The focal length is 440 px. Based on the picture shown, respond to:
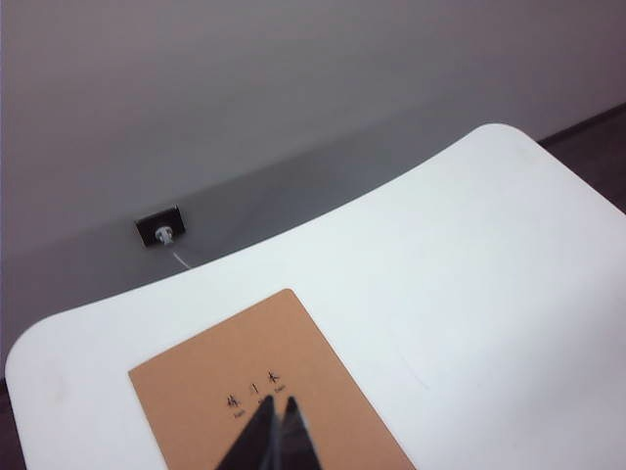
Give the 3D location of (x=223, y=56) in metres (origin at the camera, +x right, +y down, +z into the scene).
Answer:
(-0.161, -0.296, 0.734)

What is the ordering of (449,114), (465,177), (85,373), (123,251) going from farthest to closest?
(449,114) → (123,251) → (465,177) → (85,373)

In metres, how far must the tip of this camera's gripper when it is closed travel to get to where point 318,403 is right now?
0.355

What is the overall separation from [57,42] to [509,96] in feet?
3.673

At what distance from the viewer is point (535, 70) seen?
4.063 ft

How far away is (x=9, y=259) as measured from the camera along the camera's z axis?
82.1 cm

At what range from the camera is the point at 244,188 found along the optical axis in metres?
1.000

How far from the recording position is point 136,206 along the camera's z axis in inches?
34.64

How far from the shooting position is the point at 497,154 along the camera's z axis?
2.172ft

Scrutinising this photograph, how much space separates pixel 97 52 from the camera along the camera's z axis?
0.629m

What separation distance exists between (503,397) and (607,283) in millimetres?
210

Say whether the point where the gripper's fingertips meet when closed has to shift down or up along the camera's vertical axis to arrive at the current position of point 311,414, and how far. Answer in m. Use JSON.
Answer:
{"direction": "down", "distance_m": 0.131}

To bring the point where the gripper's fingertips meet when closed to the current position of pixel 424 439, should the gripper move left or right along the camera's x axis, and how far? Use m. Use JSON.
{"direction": "right", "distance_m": 0.105}

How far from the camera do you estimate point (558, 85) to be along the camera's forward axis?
135.7 cm

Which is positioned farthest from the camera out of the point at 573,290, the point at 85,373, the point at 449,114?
the point at 449,114

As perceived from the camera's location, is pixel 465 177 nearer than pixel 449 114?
Yes

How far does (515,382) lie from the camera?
0.453 meters

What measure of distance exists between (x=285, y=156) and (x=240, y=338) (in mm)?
596

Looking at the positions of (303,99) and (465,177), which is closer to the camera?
(465,177)

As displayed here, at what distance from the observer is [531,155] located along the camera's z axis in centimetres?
66.5

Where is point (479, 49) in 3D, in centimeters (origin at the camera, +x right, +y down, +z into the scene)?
(37.3, -44.0, 105.2)

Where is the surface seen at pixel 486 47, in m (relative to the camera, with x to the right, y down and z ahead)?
(0.392, -0.447, 1.058)

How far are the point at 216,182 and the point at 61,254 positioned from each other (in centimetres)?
33.1

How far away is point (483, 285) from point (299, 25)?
0.533m

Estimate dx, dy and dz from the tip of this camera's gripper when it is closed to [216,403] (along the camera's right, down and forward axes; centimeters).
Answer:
(-9.0, 12.1, 32.8)

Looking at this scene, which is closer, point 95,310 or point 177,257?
point 95,310

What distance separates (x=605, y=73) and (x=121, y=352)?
5.411ft
